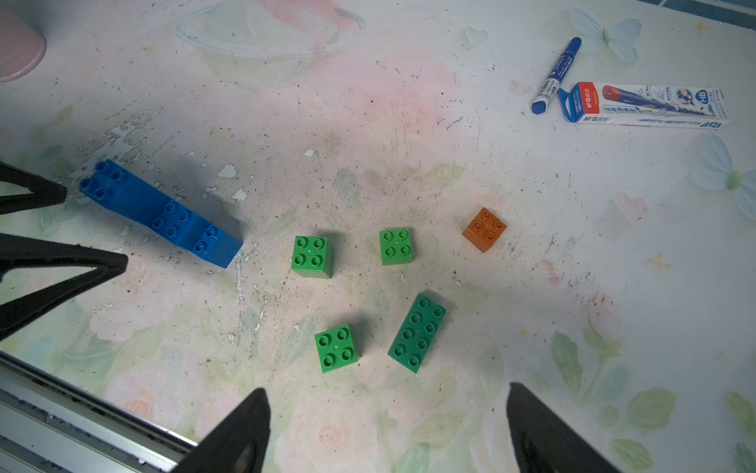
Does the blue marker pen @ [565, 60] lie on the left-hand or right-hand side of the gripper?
right
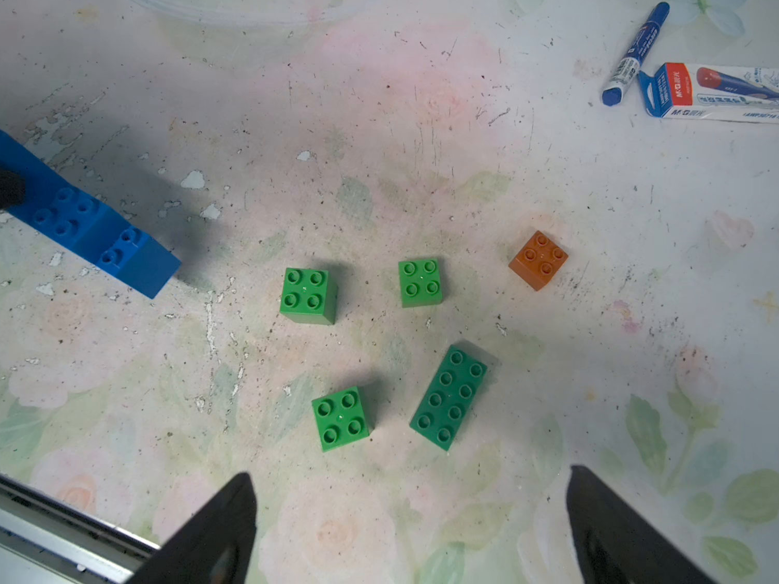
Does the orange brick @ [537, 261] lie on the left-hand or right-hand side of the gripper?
right
